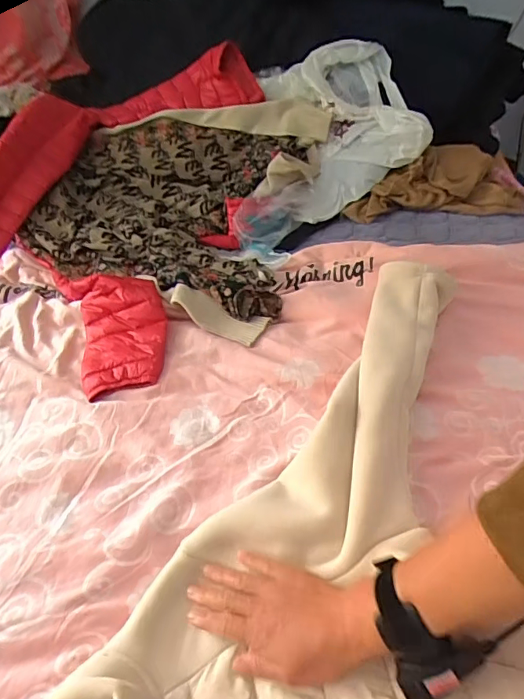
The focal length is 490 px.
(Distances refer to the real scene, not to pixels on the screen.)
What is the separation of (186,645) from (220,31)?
3.835ft

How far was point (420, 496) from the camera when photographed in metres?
0.56

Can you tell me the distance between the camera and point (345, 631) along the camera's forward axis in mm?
400

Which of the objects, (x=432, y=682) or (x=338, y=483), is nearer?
(x=432, y=682)

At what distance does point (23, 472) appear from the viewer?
60.9 cm

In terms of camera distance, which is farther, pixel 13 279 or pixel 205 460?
pixel 13 279

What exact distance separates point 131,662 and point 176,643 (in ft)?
0.14

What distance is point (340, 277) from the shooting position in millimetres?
831

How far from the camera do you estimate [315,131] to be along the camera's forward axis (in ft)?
3.23

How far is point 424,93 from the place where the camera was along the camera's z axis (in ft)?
3.82

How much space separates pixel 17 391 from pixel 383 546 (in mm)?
539

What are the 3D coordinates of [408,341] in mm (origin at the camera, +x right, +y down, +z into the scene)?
(201, -11, 677)

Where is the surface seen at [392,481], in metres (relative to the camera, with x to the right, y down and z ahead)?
(0.143, 0.145, 0.540)

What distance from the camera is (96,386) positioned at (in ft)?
2.27

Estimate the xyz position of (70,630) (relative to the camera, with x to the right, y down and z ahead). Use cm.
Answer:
(-18.6, 27.3, 48.0)

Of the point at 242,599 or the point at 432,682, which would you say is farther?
the point at 242,599

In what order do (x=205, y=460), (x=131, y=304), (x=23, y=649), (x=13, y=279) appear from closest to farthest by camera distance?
(x=23, y=649) → (x=205, y=460) → (x=131, y=304) → (x=13, y=279)

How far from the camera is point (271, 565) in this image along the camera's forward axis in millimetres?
500

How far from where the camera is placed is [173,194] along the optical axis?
98.5 centimetres

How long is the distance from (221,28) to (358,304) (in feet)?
2.47

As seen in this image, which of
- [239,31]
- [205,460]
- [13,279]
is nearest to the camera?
[205,460]

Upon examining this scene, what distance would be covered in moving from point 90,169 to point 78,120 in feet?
0.30

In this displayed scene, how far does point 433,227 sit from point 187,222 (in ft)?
1.58
